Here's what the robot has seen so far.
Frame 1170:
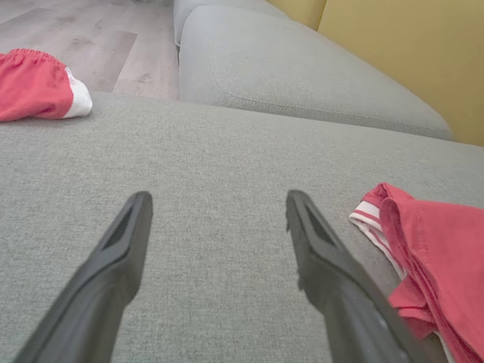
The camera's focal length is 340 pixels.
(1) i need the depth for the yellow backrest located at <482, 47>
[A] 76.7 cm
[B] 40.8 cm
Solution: A
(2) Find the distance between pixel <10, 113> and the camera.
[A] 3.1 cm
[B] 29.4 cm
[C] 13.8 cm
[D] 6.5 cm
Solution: B
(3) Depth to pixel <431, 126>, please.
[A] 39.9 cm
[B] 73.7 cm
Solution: B
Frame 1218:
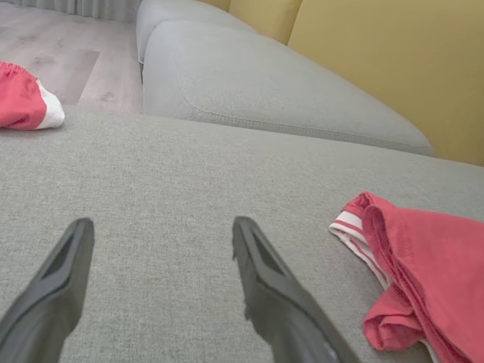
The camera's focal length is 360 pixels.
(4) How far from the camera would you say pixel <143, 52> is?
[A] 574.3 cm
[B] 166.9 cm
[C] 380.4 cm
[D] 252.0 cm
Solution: B
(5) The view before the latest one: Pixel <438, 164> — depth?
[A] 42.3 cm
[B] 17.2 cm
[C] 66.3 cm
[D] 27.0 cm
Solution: A
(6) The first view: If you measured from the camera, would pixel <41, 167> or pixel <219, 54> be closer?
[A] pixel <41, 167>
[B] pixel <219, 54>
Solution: A
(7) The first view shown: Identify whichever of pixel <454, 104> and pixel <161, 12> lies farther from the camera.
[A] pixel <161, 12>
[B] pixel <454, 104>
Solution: A
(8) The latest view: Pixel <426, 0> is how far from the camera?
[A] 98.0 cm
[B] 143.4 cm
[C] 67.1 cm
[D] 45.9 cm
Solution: A
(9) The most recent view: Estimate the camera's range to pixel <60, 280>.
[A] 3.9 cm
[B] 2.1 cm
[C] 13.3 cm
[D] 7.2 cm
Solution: D
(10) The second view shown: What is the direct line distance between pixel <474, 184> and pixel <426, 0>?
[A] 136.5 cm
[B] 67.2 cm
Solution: B
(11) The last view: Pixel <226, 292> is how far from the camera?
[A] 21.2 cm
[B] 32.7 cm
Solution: A
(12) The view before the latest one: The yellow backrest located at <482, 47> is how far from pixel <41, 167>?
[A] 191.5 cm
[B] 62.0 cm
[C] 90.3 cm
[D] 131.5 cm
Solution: C
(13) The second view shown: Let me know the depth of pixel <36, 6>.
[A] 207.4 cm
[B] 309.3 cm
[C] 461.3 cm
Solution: B
